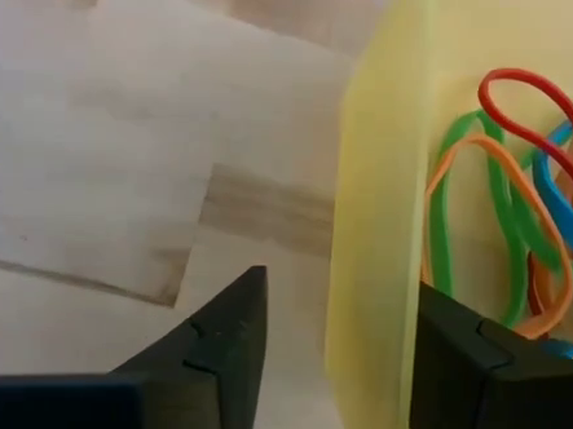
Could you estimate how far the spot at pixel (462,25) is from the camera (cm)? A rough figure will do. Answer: approximately 14 centimetres
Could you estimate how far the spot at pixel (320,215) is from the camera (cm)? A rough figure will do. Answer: approximately 13 centimetres
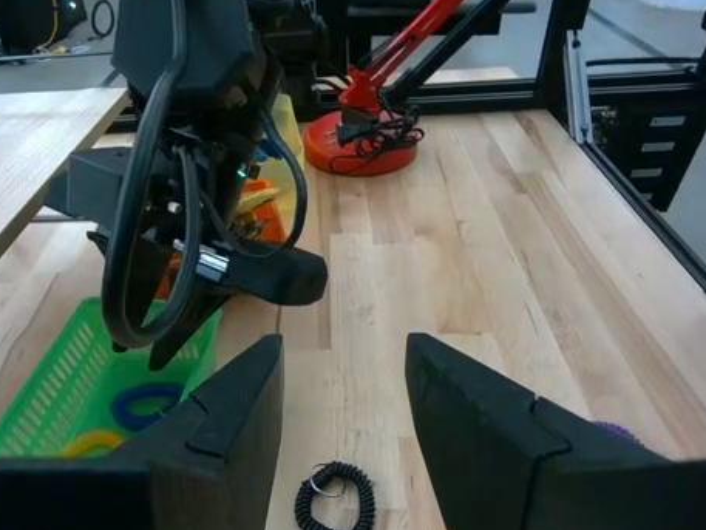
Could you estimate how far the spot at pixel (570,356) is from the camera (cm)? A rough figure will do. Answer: approximately 40 centimetres
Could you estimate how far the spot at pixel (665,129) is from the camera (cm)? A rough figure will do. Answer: approximately 78 centimetres
